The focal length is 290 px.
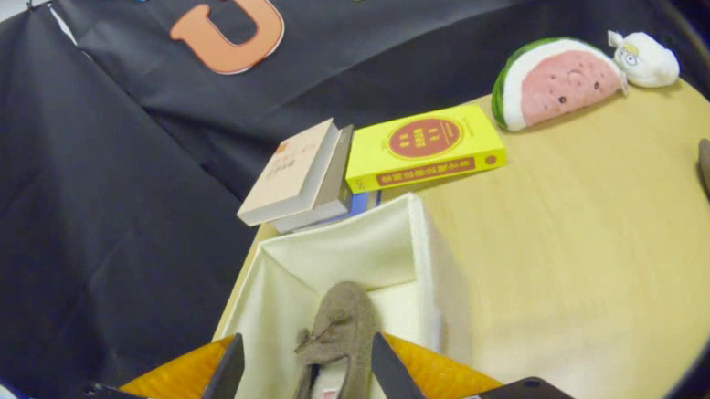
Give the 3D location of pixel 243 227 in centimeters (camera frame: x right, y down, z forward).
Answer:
(-42.3, 12.4, 106.4)

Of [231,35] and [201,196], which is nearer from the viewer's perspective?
[231,35]

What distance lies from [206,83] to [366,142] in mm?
589

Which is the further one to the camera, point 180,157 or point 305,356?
point 180,157

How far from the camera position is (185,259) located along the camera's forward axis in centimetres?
86.7

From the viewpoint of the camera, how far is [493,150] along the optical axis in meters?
0.432

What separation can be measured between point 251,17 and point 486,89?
67.6 cm

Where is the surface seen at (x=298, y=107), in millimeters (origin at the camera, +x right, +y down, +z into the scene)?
(-159, -312, 814)

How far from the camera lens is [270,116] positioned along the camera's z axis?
2.759ft

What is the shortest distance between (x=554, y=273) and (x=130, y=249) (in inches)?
40.94

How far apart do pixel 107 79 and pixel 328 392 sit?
1.175m

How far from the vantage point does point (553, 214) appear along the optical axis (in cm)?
32.9

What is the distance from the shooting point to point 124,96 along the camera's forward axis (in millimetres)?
721

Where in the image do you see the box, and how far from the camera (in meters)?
(424, 259), 0.207 meters

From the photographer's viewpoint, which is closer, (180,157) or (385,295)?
(385,295)

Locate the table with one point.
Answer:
(590, 259)

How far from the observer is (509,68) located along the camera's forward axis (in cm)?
43.4

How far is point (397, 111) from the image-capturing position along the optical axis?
0.791 m

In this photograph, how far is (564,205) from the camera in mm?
325
